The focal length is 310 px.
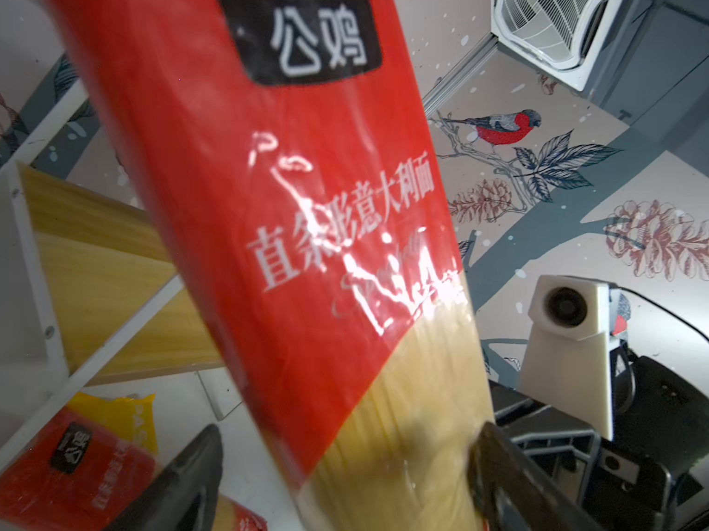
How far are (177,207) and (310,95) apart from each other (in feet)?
0.11

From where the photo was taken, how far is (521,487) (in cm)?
7.2

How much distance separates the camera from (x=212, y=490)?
88 mm

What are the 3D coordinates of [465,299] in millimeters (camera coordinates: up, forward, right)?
(-10, 95, 33)

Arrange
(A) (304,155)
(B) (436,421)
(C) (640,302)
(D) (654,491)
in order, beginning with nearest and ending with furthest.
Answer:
(A) (304,155)
(B) (436,421)
(D) (654,491)
(C) (640,302)

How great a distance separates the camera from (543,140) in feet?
2.61

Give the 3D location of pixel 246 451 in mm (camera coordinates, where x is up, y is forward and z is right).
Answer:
(-259, 470, -161)

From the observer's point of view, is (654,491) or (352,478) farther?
(654,491)

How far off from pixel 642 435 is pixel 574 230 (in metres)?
0.65

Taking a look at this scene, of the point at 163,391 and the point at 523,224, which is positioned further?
the point at 523,224

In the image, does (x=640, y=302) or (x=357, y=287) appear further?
(x=640, y=302)

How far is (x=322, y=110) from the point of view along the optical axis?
0.06 metres

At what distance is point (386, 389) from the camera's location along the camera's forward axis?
0.258ft

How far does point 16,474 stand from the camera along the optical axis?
0.705ft

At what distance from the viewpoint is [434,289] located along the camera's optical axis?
8.6 centimetres

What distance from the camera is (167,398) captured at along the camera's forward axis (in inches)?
16.60

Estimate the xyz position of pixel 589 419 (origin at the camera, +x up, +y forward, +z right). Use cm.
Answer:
(-7.9, 17.7, 12.9)

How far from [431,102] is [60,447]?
100.0cm

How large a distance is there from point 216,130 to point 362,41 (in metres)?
0.04

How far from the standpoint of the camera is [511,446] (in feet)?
0.27

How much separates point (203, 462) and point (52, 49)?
0.57 m

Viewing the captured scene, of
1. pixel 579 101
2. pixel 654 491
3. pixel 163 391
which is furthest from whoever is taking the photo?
pixel 579 101

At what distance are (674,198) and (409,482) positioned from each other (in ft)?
3.01
